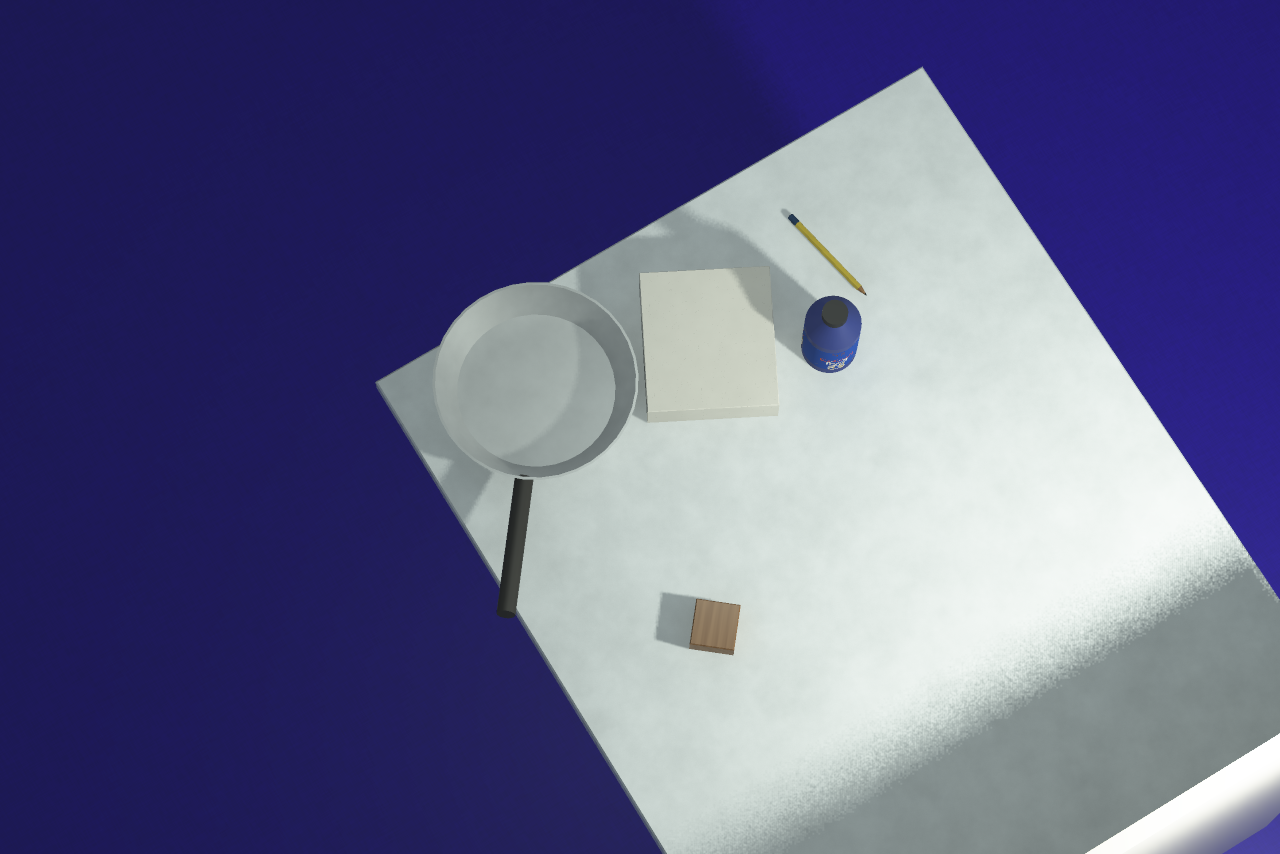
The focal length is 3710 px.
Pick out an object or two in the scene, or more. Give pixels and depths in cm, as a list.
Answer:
- pan (533,393): 435.4 cm
- box (708,344): 432.6 cm

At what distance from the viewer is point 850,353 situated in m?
4.318

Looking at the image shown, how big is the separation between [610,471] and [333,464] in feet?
2.789

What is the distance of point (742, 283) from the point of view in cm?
434.6

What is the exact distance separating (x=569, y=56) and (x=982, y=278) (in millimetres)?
1052

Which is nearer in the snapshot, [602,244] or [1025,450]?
[1025,450]

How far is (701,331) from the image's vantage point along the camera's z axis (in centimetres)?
433.0

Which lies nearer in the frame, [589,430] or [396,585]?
[589,430]

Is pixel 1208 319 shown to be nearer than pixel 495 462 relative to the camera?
No

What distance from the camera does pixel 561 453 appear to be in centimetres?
433.4

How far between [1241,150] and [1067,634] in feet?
3.873

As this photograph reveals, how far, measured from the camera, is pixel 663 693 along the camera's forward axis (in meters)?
4.262

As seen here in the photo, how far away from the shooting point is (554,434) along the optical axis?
170.89 inches

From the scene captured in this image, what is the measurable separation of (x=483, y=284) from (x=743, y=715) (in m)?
1.101

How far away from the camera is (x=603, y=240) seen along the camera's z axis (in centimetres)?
517.9

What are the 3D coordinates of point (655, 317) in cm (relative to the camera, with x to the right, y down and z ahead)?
(1.8, -12.8, 433.4)

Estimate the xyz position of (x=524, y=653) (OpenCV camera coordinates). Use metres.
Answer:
(-0.156, 0.307, 5.020)

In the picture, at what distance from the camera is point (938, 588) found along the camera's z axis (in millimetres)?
4297
